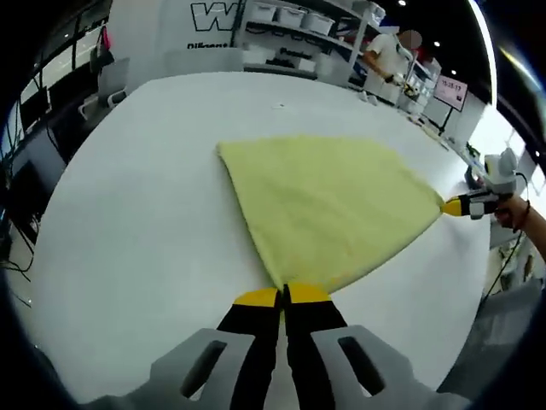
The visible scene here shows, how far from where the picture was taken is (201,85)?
1.518 feet

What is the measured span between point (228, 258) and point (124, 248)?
99 mm

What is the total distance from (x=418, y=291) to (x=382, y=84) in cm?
154.4

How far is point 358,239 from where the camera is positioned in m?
0.157

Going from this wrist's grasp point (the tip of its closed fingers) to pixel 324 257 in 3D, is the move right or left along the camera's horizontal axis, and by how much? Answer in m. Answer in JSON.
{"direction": "right", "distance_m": 0.041}

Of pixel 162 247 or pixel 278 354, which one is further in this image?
pixel 162 247

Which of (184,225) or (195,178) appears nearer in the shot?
(184,225)

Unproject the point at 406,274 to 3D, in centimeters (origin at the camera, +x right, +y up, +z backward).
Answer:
(13.8, -7.4, -14.7)

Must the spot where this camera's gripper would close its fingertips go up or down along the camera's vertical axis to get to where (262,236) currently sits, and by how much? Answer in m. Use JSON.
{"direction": "up", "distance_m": 0.025}

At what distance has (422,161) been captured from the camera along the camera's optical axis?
0.397m

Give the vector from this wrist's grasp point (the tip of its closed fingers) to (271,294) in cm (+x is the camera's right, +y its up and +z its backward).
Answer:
(-0.1, -0.2, 2.7)

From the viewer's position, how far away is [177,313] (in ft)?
0.317

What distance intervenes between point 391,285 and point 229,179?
0.201m

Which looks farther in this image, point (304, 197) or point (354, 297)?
point (304, 197)

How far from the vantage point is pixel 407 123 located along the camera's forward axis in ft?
2.588

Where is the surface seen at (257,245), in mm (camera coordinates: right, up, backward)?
(-16, -32, -143)

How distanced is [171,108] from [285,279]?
405 millimetres

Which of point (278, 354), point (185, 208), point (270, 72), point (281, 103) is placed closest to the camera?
point (278, 354)

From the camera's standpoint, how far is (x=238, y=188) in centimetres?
18.0

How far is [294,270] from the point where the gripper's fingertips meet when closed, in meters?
0.016

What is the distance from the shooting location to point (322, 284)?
124mm

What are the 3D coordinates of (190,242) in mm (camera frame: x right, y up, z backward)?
(-72, -31, -136)

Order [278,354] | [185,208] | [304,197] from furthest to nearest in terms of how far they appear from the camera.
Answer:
[304,197], [185,208], [278,354]

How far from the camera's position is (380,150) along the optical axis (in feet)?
1.050

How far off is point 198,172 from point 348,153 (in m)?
0.229

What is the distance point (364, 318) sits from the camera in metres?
0.115

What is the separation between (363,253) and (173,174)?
216 millimetres
